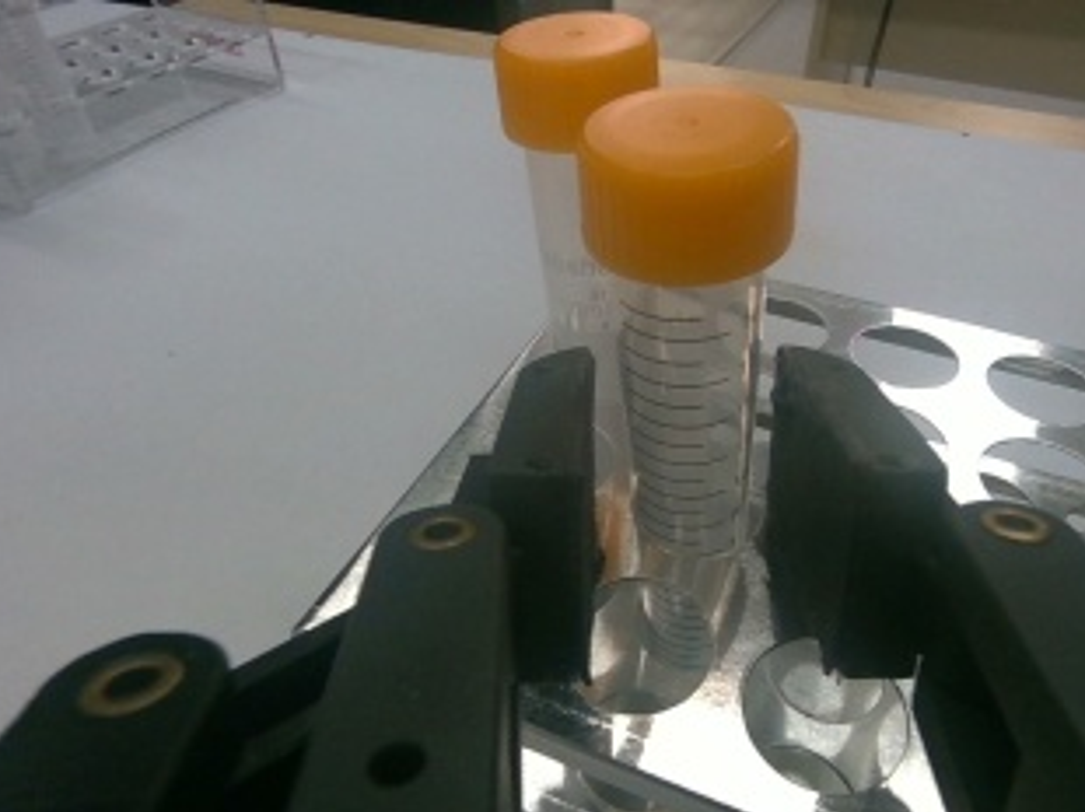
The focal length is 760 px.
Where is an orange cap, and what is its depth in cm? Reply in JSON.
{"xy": [575, 57], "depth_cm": 8.9}
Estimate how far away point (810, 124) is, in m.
0.385
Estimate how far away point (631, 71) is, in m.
0.092
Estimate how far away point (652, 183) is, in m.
0.065
